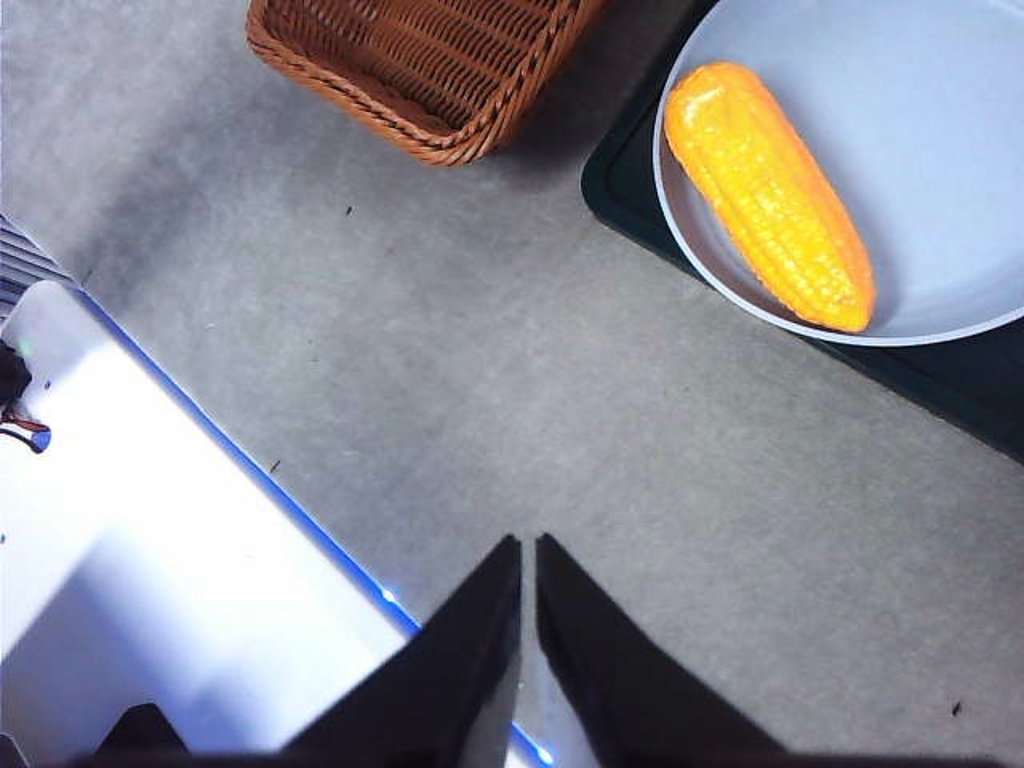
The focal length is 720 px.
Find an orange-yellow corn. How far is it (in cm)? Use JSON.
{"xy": [770, 191], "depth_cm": 29.5}
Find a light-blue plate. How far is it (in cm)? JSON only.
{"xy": [943, 162], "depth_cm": 31.4}
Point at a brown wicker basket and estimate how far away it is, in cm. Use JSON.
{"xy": [416, 63], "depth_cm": 42.7}
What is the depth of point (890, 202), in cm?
31.9
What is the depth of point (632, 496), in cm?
33.8
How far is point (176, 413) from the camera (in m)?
0.448
